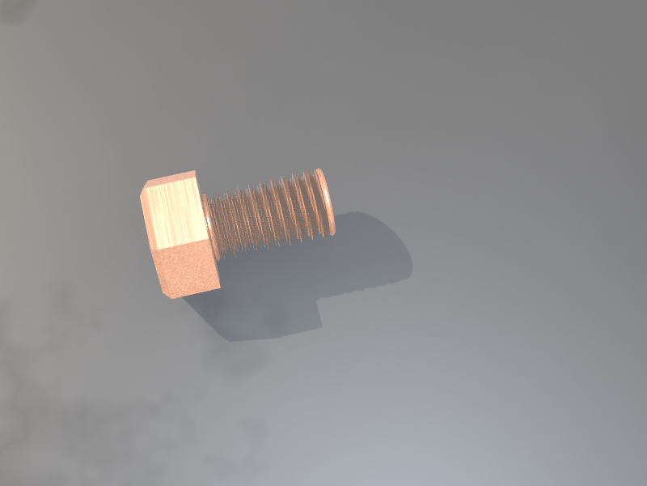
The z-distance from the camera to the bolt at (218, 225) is 12.7 inches.
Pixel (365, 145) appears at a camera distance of 14.0 inches.
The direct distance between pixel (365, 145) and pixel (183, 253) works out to 2.8 inches.
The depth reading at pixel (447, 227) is 13.6 inches.
